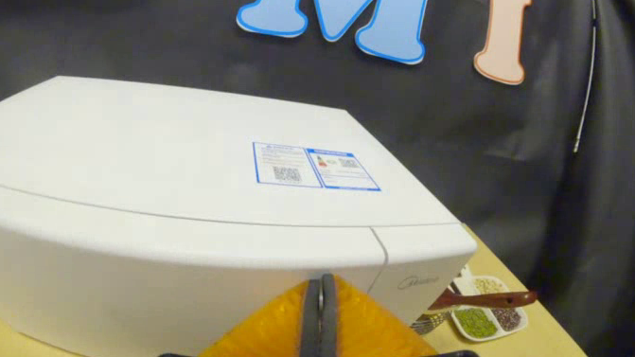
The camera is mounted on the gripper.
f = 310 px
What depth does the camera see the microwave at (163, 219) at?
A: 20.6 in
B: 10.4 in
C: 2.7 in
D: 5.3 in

D

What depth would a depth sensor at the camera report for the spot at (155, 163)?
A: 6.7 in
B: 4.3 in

A

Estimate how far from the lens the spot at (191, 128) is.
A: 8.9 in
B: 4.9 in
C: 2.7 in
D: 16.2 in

A

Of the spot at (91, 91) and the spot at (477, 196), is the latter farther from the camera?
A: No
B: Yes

B

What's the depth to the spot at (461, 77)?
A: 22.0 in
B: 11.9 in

A

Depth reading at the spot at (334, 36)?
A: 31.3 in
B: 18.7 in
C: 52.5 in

B

